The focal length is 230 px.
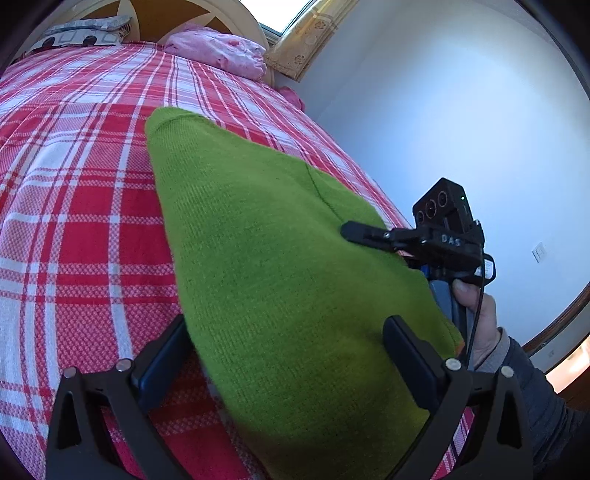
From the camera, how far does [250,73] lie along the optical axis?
2.785ft

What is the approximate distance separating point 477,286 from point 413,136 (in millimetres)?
1489

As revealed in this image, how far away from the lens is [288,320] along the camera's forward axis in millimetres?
90

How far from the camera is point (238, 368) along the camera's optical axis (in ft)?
0.260

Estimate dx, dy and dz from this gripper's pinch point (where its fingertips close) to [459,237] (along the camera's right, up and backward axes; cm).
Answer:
(15.0, 4.8, -2.5)

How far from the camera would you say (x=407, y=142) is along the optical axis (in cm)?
125.7

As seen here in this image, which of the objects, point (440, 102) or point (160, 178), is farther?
point (440, 102)

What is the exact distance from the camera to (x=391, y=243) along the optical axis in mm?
178

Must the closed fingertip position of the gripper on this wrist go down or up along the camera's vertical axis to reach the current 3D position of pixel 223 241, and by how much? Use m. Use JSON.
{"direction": "up", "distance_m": 0.039}

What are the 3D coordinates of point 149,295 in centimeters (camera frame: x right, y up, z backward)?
(-6.9, -2.2, -9.7)

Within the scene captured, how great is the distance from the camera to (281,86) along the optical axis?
138.9 cm

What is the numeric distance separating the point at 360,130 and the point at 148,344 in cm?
187.8

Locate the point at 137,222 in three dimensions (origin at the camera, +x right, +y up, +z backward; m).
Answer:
(-0.095, 0.018, -0.118)

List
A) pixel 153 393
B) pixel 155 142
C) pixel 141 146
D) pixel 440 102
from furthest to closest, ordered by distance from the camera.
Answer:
pixel 440 102 → pixel 141 146 → pixel 155 142 → pixel 153 393

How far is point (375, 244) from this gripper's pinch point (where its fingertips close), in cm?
9.8

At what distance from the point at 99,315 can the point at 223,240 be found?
72 millimetres

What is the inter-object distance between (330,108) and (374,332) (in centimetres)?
214.9

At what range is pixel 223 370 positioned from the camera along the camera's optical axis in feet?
0.261

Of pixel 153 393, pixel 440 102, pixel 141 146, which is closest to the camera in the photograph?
pixel 153 393

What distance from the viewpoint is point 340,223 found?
19.2 centimetres

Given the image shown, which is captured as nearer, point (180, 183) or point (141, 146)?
point (180, 183)

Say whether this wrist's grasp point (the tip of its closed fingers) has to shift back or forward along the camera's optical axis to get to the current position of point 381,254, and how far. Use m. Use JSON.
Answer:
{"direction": "forward", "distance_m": 0.046}

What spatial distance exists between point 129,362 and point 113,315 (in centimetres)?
3.1

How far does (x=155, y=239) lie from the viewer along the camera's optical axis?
0.119 m

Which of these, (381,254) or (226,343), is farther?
(381,254)

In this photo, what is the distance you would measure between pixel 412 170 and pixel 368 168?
1.148 feet

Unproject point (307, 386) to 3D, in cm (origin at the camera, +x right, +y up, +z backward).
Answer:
(0.8, -5.4, -8.0)
